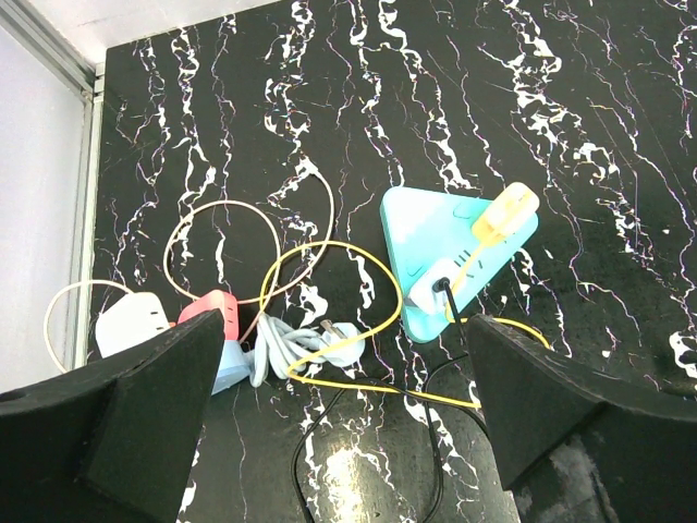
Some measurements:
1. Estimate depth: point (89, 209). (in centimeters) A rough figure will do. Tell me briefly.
Maybe 50 cm.
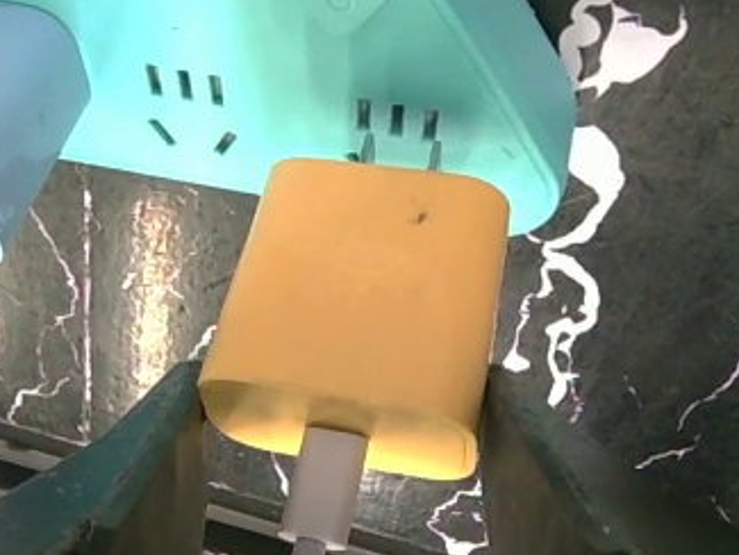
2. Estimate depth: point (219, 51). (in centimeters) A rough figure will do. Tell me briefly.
Maybe 16 cm.
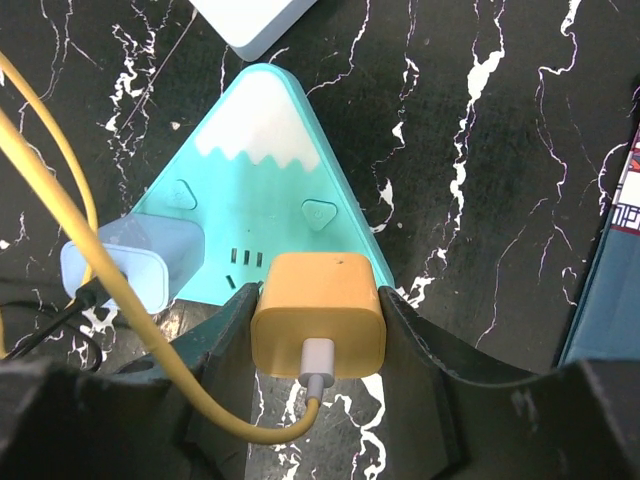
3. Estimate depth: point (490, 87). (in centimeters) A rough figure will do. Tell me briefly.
Maybe 21 cm.
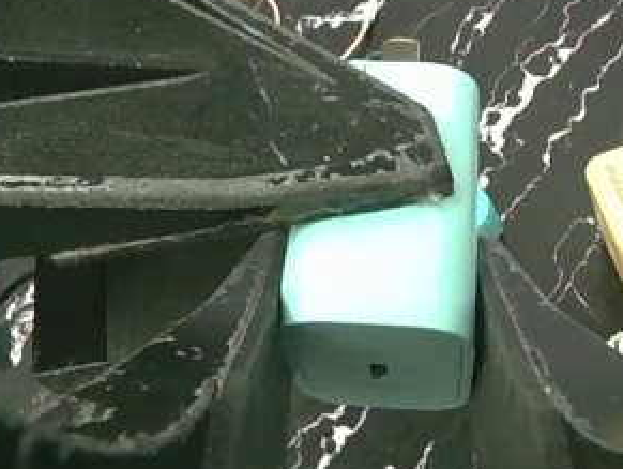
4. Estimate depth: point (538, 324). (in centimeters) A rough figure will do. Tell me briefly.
Maybe 10 cm.
